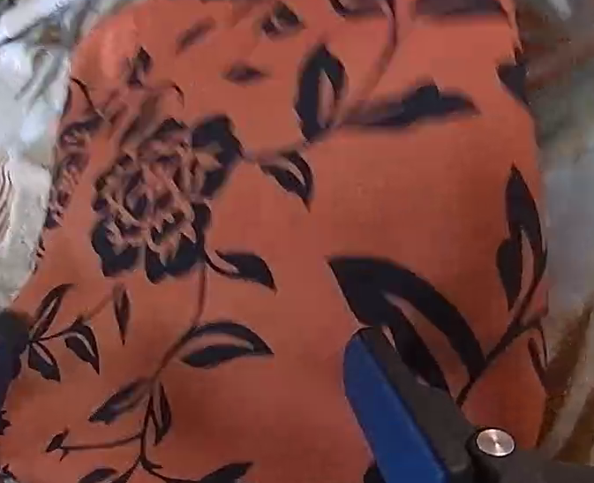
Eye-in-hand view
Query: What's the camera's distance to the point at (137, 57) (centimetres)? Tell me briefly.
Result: The depth of the point at (137, 57) is 24.8 centimetres.
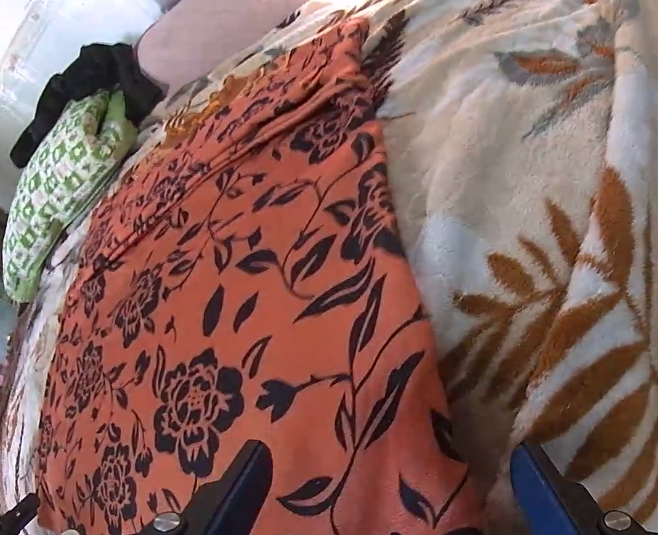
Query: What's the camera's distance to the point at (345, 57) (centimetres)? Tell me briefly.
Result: The depth of the point at (345, 57) is 29.9 centimetres.
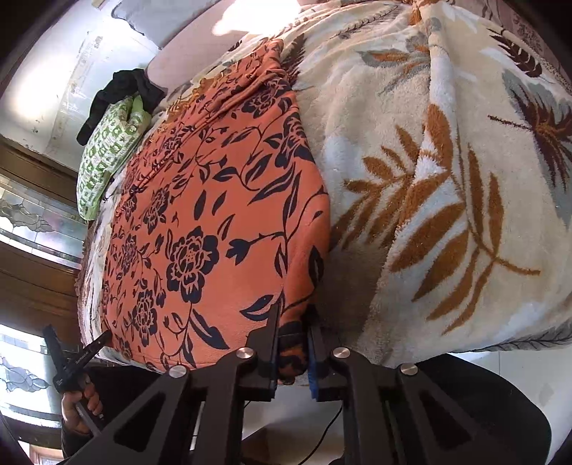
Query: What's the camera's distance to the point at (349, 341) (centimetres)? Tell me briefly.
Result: The depth of the point at (349, 341) is 11.2 centimetres.
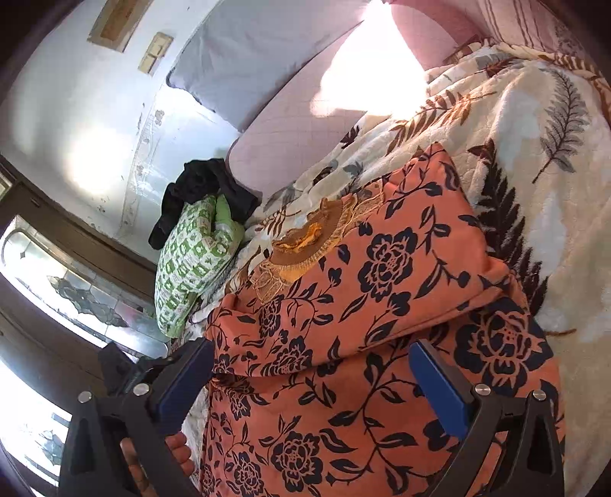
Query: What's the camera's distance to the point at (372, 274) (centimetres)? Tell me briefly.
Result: The depth of the point at (372, 274) is 21.9 centimetres.
